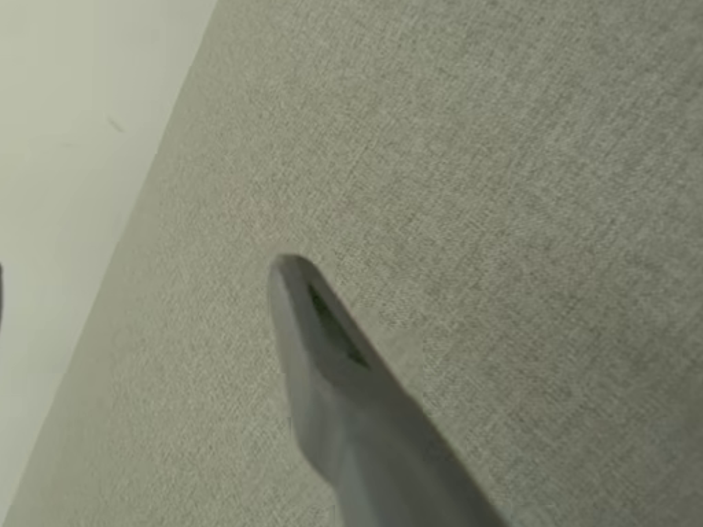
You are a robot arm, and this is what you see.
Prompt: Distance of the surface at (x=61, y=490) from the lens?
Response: About 0.399 m

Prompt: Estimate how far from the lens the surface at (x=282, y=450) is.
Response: About 0.229 m

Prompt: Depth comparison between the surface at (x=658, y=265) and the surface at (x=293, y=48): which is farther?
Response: The surface at (x=293, y=48)

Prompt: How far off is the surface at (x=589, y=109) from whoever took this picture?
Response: About 0.173 m

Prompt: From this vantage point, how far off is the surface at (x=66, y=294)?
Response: About 0.670 m

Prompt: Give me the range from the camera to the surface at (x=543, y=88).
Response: About 0.183 m

